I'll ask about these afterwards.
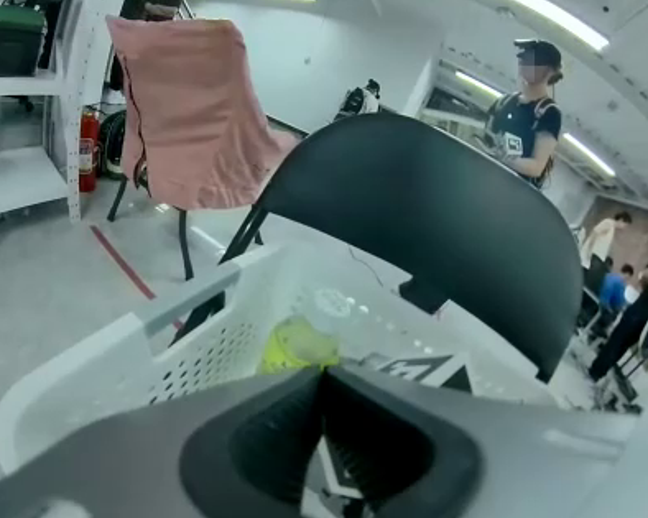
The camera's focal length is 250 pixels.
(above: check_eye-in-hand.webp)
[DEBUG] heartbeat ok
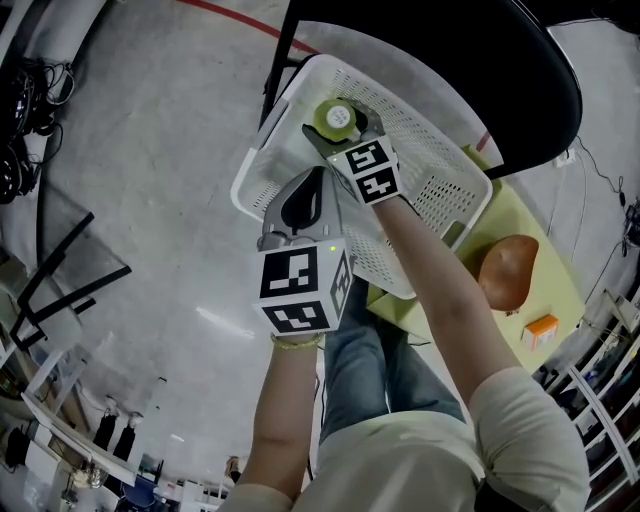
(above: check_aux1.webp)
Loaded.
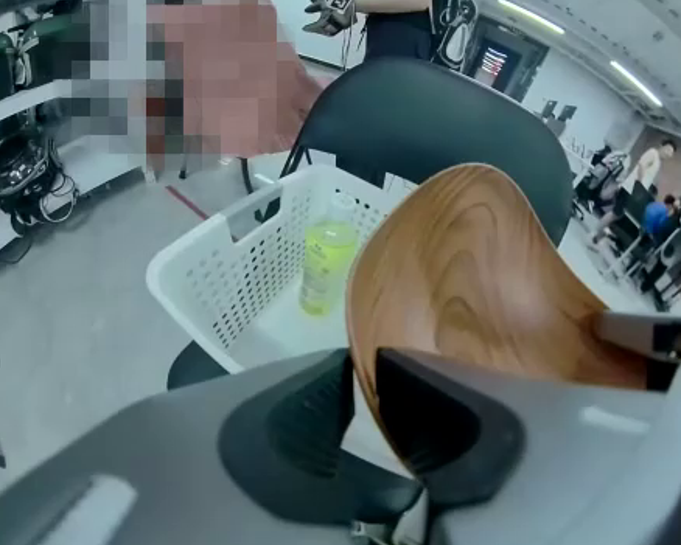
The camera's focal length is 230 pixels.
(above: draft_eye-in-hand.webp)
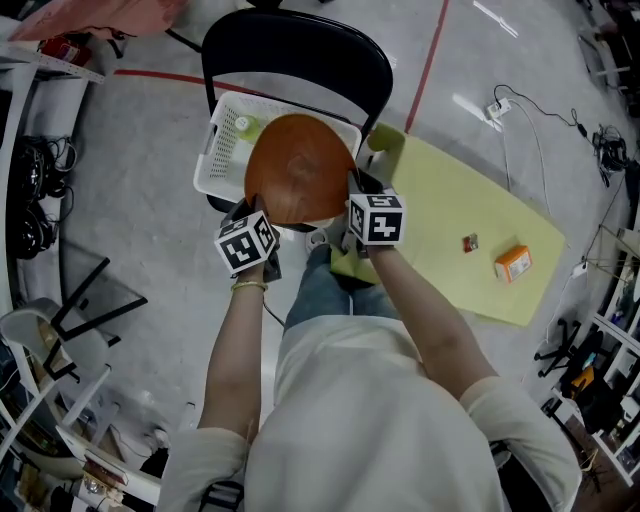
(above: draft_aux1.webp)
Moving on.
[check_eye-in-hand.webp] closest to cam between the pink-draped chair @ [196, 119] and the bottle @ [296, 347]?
The bottle, by the look of it.

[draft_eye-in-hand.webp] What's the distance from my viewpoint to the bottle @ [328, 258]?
It's 26.3 cm away.

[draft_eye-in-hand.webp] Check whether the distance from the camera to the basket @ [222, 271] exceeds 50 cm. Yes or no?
no

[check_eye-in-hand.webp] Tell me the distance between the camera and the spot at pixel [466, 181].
26.3 cm or so.

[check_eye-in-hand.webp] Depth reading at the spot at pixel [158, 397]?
Around 14.3 cm.

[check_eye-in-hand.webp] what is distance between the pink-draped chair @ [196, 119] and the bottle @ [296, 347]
Around 71.5 cm.

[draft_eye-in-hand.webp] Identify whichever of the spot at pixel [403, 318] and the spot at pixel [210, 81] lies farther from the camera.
The spot at pixel [210, 81] sits farther back.

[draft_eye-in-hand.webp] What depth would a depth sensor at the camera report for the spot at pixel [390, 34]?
About 55.7 cm from the camera.

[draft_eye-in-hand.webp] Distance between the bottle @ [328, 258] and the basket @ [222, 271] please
It comes to 11.3 cm.

